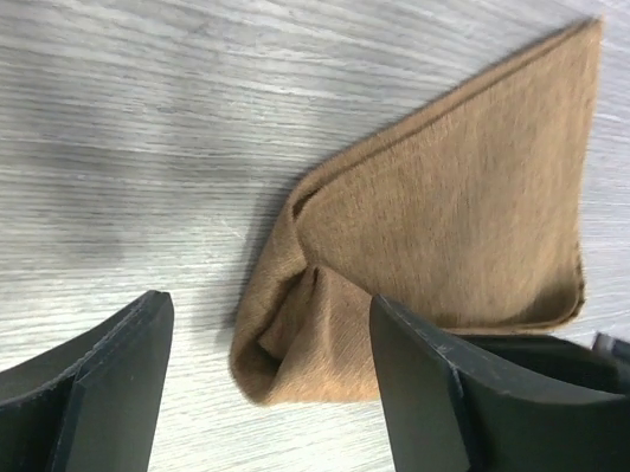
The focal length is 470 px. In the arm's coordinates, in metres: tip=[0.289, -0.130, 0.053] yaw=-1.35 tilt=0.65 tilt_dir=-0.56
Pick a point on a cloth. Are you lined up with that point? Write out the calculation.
Cloth: at (447, 215)
Where the gripper would land if lowered straight down: (219, 255)
Gap right in the picture ~ 0.125 m
Gap up in the picture ~ -0.004 m
Picture right, in the arm's axes = (cos(yaw), sin(yaw)) = (cos(-1.35), sin(-1.35)) = (0.219, -0.976)
Picture up, in the arm's axes = (-sin(yaw), cos(yaw)) = (0.976, 0.219)
Move = gap right * picture right + gap up * picture up = 0.125 * (0.219, -0.976) + (-0.004) * (0.976, 0.219) = (0.023, -0.123) m
Target = tip + move = (0.289, -0.130) + (0.023, -0.123) = (0.312, -0.253) m
Distance to move = sqrt(0.023**2 + (-0.123)**2) = 0.125 m
Lined up (within 0.02 m)? 0.125 >= 0.02, so no
